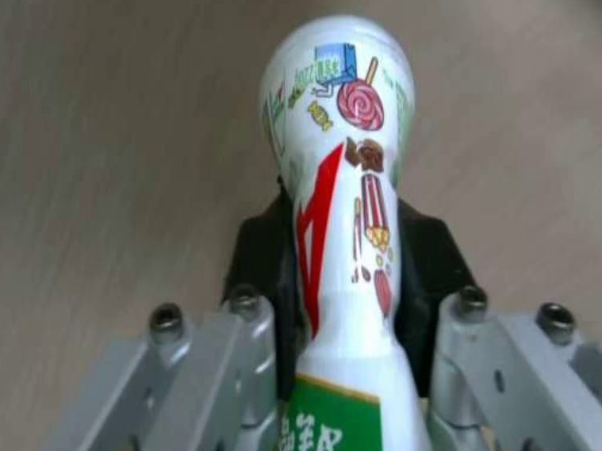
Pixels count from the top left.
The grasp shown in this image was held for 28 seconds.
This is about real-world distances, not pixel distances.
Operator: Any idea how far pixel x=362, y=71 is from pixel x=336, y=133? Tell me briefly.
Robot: 18 mm
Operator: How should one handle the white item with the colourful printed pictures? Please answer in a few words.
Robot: Grip gently, without crushing it.
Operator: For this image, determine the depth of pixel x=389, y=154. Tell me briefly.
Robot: 106 mm from the camera.
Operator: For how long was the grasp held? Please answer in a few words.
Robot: For 28 seconds.
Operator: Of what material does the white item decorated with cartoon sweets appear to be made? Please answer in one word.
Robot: Plastic
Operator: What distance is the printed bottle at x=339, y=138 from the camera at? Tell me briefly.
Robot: The printed bottle at x=339, y=138 sits about 104 mm away.
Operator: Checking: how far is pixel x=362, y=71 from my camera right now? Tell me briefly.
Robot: Estimated at 110 mm.
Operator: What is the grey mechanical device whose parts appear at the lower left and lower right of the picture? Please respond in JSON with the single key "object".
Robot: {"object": "gripper"}
